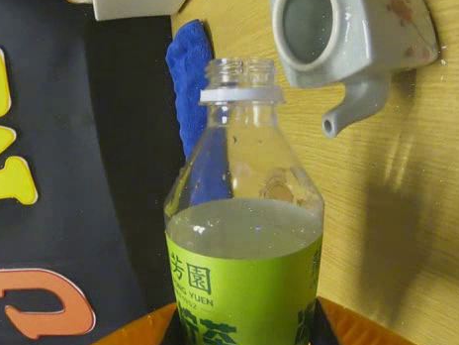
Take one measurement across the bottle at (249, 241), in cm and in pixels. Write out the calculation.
Physical size: about 5.0 cm
Opposite edges: (167, 241), (321, 241)
Apparent size = 321 - 167 = 154 px
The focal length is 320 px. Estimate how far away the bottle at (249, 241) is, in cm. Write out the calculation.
Distance from the camera = focal length * physical size / apparent size = 320 * 5.0 / 154 = 10.4 cm
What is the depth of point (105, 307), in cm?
65.8
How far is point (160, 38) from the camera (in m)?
0.537
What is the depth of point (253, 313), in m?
0.094
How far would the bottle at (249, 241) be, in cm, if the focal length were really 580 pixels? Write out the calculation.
Distance from the camera = focal length * physical size / apparent size = 580 * 5.0 / 154 = 18.8 cm
